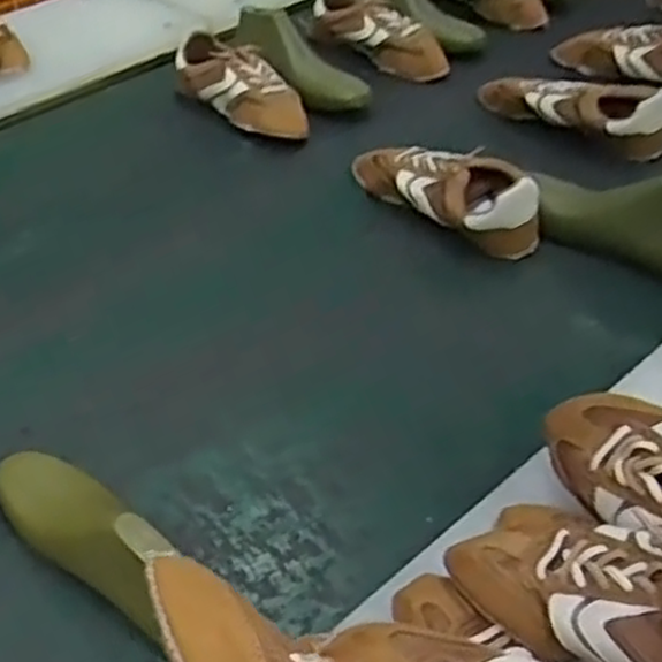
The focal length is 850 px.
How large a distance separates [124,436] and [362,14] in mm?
886

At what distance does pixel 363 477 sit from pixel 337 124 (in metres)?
0.642

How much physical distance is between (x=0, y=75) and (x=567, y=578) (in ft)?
3.326

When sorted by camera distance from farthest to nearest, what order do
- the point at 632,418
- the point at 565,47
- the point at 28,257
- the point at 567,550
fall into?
the point at 565,47, the point at 28,257, the point at 632,418, the point at 567,550

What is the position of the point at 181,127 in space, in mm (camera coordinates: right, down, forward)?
(-213, -281, 1211)

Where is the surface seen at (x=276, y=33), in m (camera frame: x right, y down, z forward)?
(-0.083, -0.413, 1.261)

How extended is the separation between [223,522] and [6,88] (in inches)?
30.08

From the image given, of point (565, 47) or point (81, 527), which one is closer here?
point (81, 527)

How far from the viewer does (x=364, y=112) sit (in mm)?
1269

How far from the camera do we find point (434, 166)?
1.050 metres

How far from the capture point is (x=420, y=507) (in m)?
0.717

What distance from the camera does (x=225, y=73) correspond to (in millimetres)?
1198

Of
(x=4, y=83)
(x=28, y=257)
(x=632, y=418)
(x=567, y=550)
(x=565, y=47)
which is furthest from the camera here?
(x=565, y=47)

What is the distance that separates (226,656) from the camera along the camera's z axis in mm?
274

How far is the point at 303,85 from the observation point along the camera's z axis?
124.4 cm

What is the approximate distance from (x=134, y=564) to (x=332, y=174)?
26.92 inches

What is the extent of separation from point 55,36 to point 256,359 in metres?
0.719

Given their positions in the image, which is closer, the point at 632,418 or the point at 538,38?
the point at 632,418

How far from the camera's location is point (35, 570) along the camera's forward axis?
0.635m

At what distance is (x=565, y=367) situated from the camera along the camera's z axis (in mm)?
998

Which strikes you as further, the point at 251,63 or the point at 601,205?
the point at 251,63

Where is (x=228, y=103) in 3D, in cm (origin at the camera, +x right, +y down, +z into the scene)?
(-14.4, -30.5, 119.0)

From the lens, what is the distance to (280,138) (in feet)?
3.870
